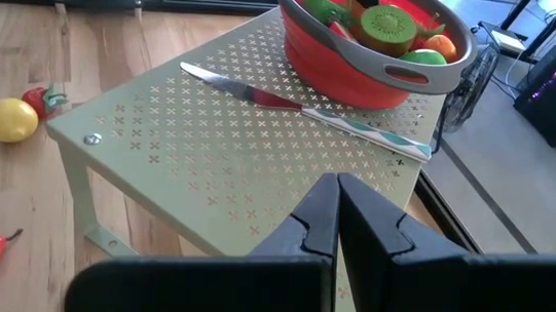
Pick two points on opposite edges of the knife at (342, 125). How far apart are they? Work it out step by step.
Actual size ≈ 22.1 cm
Opposite edges: (186, 72), (430, 155)
Size in pixels = √((430 - 186)² + (155 - 72)²) = 258 px
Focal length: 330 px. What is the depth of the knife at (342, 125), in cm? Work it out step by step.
Distance = focal length · actual size / size in pixels = 330 · 22.1 / 258 = 28.3 cm
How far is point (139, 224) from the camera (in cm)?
33.1
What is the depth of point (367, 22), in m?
0.275
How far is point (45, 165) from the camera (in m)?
0.342
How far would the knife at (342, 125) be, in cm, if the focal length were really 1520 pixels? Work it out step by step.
Distance = focal length · actual size / size in pixels = 1520 · 22.1 / 258 = 130.2 cm
